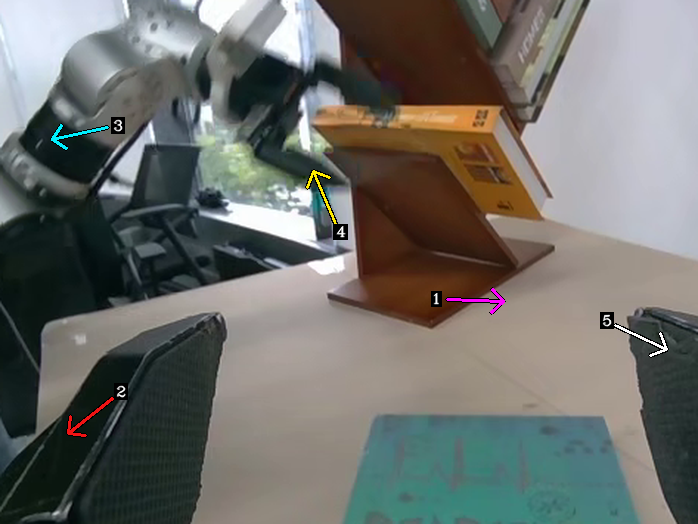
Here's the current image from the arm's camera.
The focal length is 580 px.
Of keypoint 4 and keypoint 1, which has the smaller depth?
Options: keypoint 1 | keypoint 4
keypoint 4
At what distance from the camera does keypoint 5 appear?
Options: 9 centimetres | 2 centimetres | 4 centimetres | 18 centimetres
9 centimetres
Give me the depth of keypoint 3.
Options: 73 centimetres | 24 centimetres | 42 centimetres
42 centimetres
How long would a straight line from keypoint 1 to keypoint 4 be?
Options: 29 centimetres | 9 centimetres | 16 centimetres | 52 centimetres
29 centimetres
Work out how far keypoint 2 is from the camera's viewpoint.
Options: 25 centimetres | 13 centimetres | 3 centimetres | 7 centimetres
7 centimetres
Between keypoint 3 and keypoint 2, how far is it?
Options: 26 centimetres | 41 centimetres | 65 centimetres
41 centimetres
